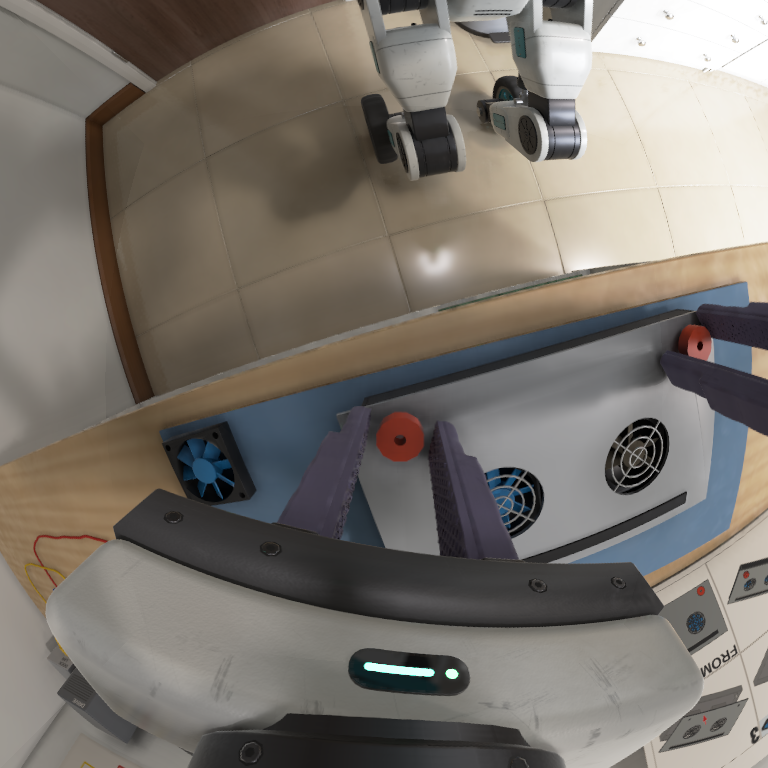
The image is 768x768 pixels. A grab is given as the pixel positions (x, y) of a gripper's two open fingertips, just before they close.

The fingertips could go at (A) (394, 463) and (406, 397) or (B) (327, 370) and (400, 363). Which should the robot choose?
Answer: A

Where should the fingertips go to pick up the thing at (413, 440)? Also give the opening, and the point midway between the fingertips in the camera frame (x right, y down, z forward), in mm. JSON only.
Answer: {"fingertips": [[360, 429], [440, 432]], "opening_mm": 47, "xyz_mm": [10, 28, 206]}

